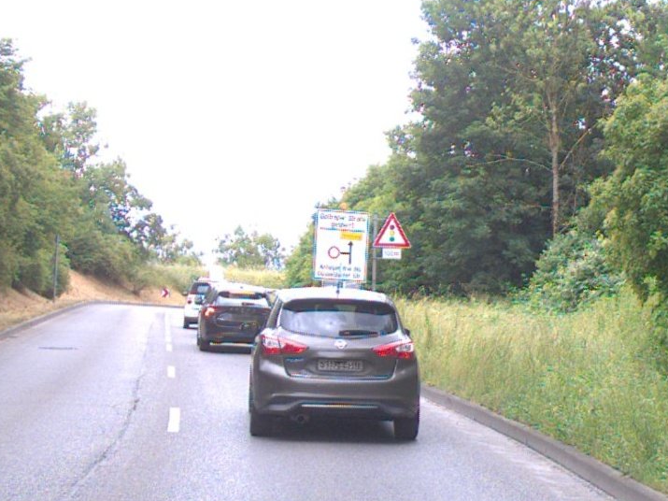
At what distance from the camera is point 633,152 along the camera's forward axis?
18.1 metres

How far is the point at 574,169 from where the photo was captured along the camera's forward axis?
5309 cm

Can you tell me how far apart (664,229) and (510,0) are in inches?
1314

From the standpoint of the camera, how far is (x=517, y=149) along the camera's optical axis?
5264 centimetres

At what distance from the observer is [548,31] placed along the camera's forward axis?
5116 cm

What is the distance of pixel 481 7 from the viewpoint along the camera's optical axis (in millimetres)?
52929

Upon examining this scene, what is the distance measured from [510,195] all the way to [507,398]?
3709cm

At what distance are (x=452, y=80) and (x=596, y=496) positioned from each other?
43.3 meters

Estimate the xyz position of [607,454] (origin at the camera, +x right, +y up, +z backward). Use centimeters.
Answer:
(238, -170, -1298)

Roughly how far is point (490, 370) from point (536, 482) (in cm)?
720

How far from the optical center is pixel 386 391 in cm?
1521

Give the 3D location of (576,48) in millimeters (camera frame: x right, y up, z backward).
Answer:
(9269, 7393, -57287)

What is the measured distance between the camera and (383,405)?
1517 cm

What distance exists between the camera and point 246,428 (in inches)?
657

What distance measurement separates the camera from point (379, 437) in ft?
53.1

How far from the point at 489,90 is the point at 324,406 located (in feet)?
129

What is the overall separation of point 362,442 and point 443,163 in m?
40.7

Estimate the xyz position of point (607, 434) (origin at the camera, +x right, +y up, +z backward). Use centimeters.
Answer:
(246, -157, -1339)
